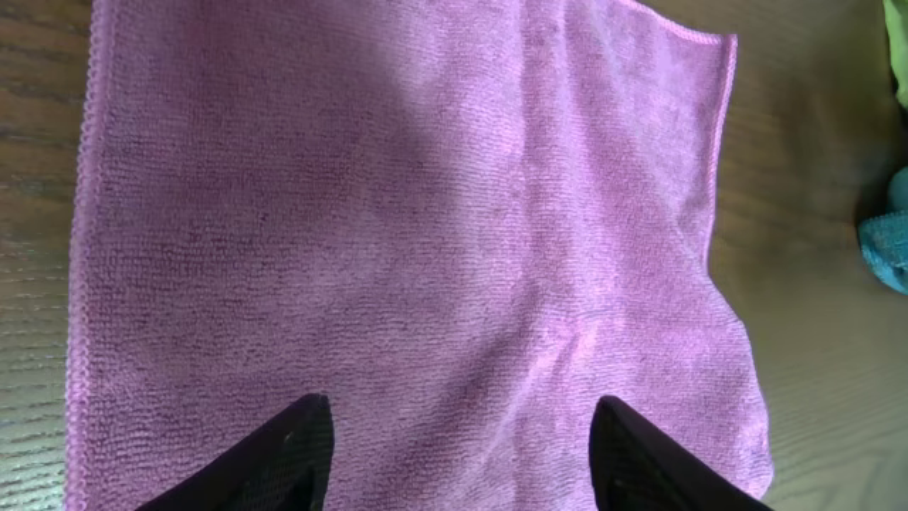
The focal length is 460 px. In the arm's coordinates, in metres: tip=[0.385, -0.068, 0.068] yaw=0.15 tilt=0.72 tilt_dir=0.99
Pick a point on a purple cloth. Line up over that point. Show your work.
Purple cloth: at (395, 207)
Spot straight below the gripper: (343, 361)
Offset right in the image ≈ 0.017 m
Offset up in the image ≈ 0.055 m
Image right, in the arm's axes = (cos(yaw), sin(yaw)) = (cos(0.15), sin(0.15)) = (0.989, 0.149)
Image up, in the arm's axes = (-sin(yaw), cos(yaw)) = (-0.149, 0.989)
Move = offset right · image right + offset up · image up = 0.017 · (0.989, 0.149) + 0.055 · (-0.149, 0.989) = (0.009, 0.057) m
Goal = tip + move = (0.385, -0.068) + (0.009, 0.057) = (0.394, -0.011) m
Distance to move = √(0.009² + 0.057²) = 0.058 m
Lined up before the move (within 0.02 m)? 0.058 ≥ 0.02, so no
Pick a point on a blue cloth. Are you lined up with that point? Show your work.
Blue cloth: at (884, 229)
Spot straight below the gripper: (343, 361)
Offset right in the image ≈ 0.408 m
Offset up in the image ≈ 0.070 m
Image right, in the arm's axes = (cos(yaw), sin(yaw)) = (cos(0.15), sin(0.15)) = (0.989, 0.149)
Image up, in the arm's axes = (-sin(yaw), cos(yaw)) = (-0.149, 0.989)
Move = offset right · image right + offset up · image up = 0.408 · (0.989, 0.149) + 0.070 · (-0.149, 0.989) = (0.393, 0.130) m
Goal = tip + move = (0.385, -0.068) + (0.393, 0.130) = (0.778, 0.062) m
Distance to move = √(0.393² + 0.130²) = 0.414 m
Lined up (within 0.02 m)? 0.414 ≥ 0.02, so no
